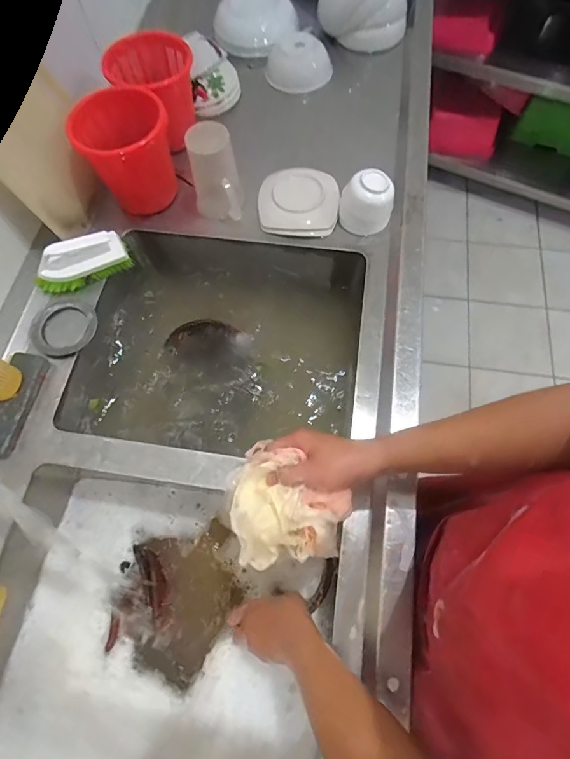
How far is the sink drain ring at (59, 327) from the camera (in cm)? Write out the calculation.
Edge pixels: (29, 329), (96, 329)
True size: about 11.3 cm
Size in pixels = 96 - 29 = 67 px
Focal length: about 410 px
Distance = focal length * true size / size in pixels = 410 * 11.3 / 67 = 69.1 cm
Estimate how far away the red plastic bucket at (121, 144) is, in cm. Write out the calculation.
Edge pixels: (133, 86), (133, 216)
True size: about 23.0 cm
Size in pixels = 216 - 86 = 130 px
Distance = focal length * true size / size in pixels = 410 * 23.0 / 130 = 72.5 cm
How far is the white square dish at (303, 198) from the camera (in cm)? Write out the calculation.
Edge pixels: (257, 203), (339, 203)
True size: about 15.1 cm
Size in pixels = 339 - 257 = 82 px
Distance = focal length * true size / size in pixels = 410 * 15.1 / 82 = 75.5 cm
